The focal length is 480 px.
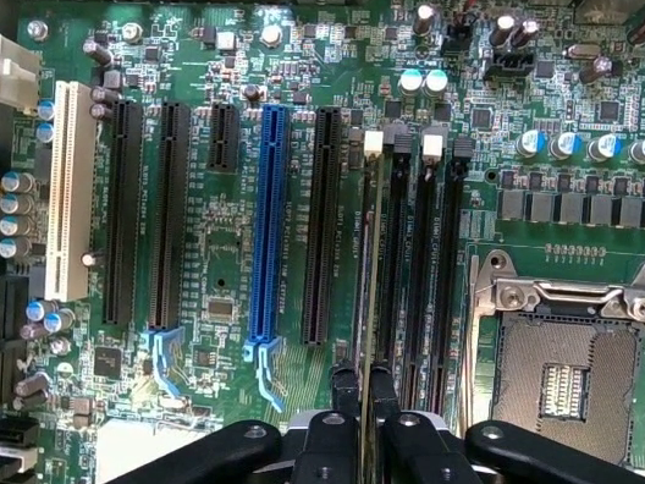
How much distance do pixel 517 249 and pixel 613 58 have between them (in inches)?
3.10

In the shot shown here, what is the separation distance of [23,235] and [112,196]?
0.156 ft

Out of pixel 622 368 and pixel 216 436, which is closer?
pixel 216 436

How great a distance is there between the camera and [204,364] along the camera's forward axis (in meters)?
0.195

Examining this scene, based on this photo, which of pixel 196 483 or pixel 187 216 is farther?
pixel 187 216

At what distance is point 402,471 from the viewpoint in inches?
3.68

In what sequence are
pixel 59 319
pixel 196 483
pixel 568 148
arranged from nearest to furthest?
pixel 196 483 → pixel 568 148 → pixel 59 319

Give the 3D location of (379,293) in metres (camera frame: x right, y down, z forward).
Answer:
(0.022, 0.020, 0.185)

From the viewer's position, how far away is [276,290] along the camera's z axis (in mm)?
190

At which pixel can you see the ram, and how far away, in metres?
(368, 290), 0.185 metres

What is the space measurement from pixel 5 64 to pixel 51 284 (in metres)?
0.085

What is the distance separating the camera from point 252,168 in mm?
192

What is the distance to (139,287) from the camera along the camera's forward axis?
7.75 inches

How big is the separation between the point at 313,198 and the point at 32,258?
0.405ft

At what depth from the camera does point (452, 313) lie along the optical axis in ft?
0.598

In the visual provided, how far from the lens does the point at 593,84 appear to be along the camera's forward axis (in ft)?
0.581

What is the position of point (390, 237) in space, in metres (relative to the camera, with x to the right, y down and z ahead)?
(0.026, -0.002, 0.183)

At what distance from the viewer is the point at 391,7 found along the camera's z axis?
18.5cm
